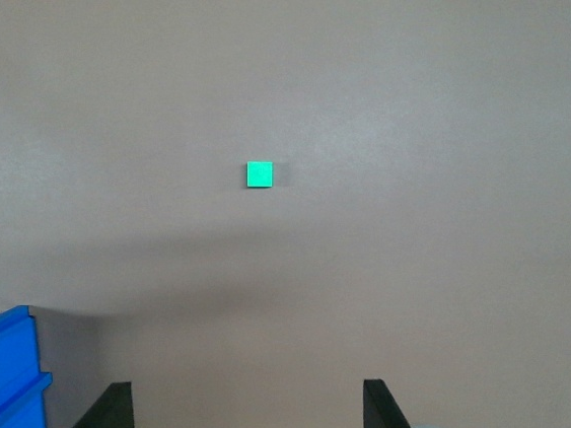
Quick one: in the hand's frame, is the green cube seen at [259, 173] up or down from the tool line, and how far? Move 4.5 in up.
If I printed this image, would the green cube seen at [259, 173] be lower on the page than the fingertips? No.
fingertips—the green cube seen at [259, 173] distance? About 17.0 in straight-line.
